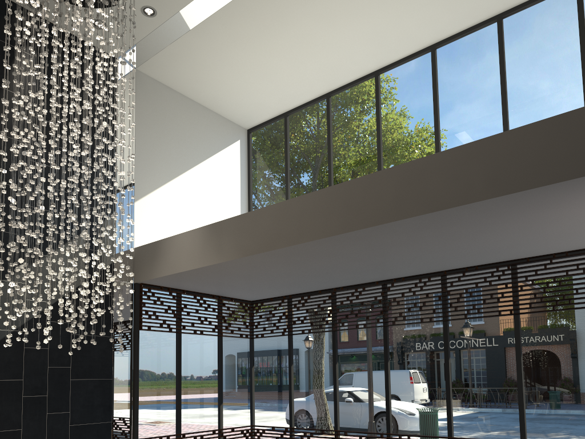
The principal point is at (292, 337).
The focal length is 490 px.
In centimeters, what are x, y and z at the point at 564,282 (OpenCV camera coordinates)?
(305, -63, 554)

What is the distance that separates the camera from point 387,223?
173 inches

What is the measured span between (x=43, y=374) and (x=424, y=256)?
15.2 feet

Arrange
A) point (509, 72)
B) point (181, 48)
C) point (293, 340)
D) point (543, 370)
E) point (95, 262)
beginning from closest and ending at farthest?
point (95, 262)
point (543, 370)
point (509, 72)
point (181, 48)
point (293, 340)

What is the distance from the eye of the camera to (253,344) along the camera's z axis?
8.53 meters

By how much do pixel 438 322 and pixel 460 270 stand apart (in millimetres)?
710

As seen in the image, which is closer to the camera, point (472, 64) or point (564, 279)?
point (564, 279)

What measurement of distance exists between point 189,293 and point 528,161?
5.14 meters

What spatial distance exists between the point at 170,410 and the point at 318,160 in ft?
14.8

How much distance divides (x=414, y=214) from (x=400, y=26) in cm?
366

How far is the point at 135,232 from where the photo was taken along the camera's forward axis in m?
6.91

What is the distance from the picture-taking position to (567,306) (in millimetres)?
5520

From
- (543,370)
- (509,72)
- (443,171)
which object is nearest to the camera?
(443,171)

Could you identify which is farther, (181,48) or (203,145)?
(203,145)

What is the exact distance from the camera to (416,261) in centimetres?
585

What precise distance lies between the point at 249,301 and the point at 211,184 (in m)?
2.02

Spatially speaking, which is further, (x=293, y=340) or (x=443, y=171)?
(x=293, y=340)

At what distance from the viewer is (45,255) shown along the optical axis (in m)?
5.93

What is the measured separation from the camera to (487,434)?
5988 millimetres

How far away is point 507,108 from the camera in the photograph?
238 inches

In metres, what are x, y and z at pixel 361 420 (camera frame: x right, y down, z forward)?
(0.99, 1.19, 7.11)

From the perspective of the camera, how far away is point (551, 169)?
357cm

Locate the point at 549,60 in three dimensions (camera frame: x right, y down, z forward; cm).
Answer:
(301, -326, 578)
